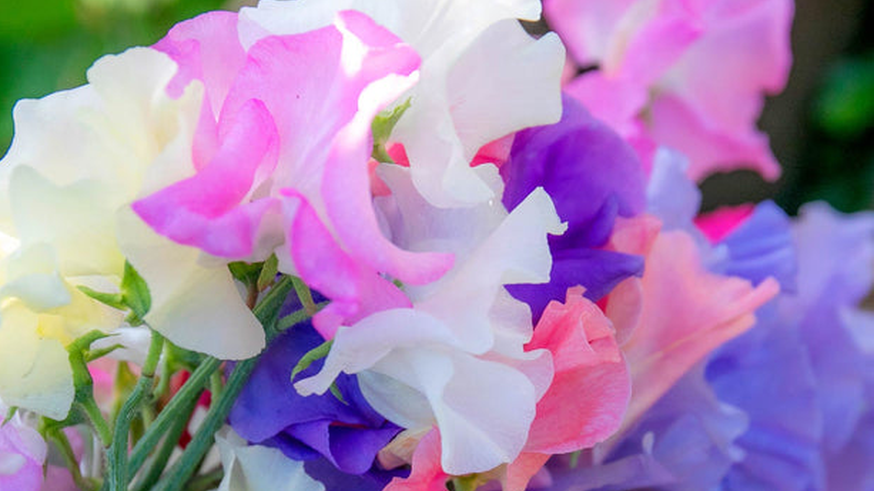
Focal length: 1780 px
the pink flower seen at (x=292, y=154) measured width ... 0.049 metres
